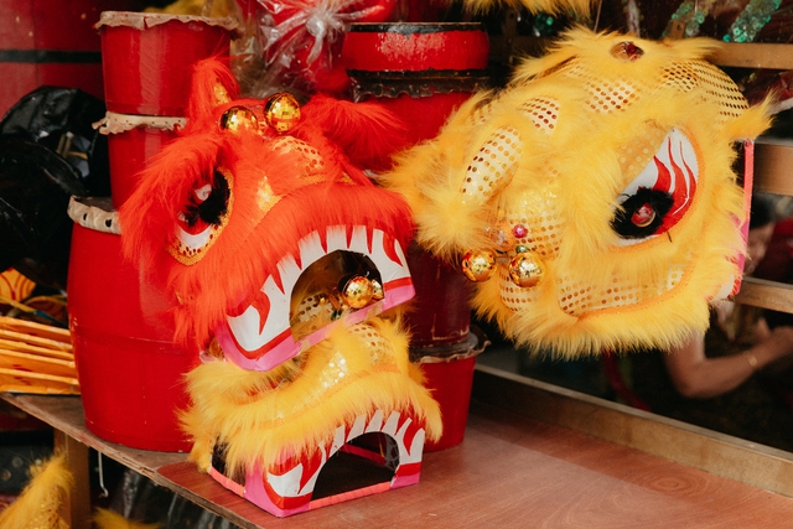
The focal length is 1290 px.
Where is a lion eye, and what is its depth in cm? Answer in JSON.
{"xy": [658, 191], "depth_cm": 124.9}
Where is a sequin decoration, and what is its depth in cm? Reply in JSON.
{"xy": [493, 165], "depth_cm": 124.3}
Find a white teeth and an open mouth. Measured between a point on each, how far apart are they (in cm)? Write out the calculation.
White teeth: pixel (290, 275), depth ≈ 125.7 cm
Open mouth: pixel (306, 472), depth ≈ 131.0 cm
Offset in the image plane ≈ 20.0 cm
Depth offset = 131.0 - 125.7 = 5.3 cm
Total distance = √(offset in the image plane² + depth offset²) = √(20.0² + 5.3²) = 20.7 cm
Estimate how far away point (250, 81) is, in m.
1.57
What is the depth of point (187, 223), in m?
1.31
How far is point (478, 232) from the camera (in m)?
1.26
